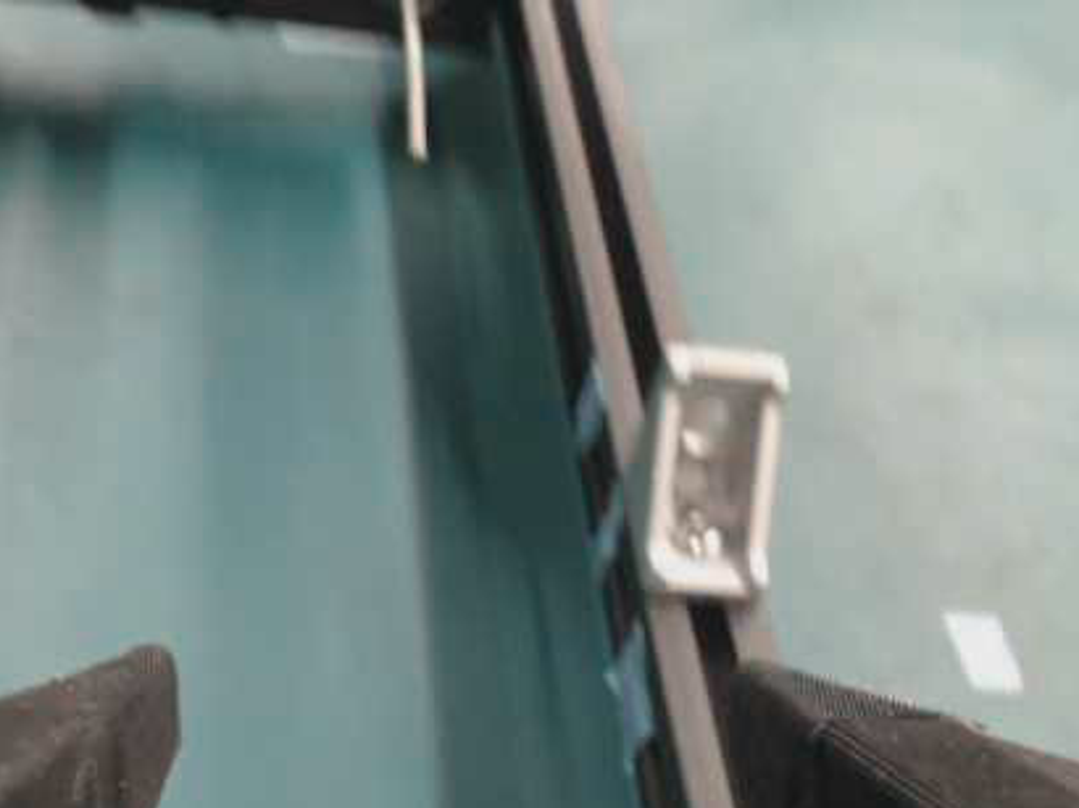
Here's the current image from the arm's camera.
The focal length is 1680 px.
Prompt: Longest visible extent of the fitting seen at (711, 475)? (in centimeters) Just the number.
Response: 3.8

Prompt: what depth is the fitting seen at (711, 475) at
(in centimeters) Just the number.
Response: 26.8

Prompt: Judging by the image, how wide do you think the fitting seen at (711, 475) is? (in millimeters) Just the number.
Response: 22

